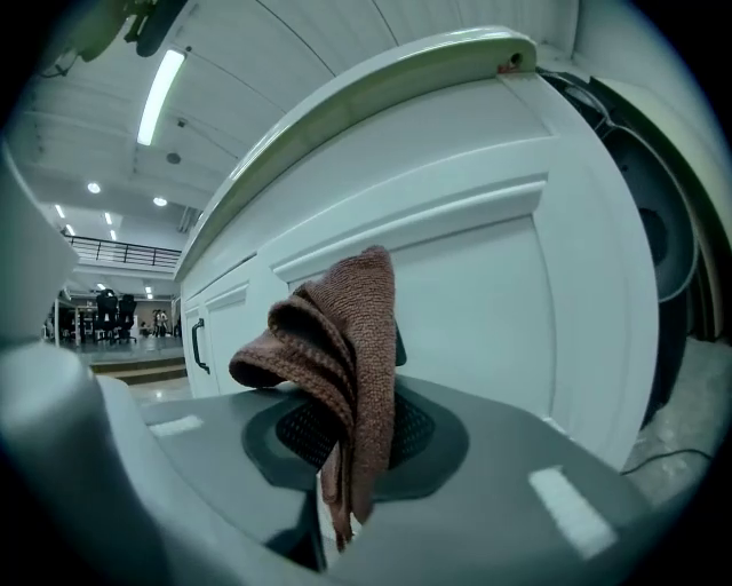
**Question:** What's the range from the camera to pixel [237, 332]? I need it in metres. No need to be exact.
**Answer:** 0.22

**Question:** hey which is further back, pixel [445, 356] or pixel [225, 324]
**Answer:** pixel [225, 324]

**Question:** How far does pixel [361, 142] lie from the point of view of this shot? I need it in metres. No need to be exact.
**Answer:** 0.13

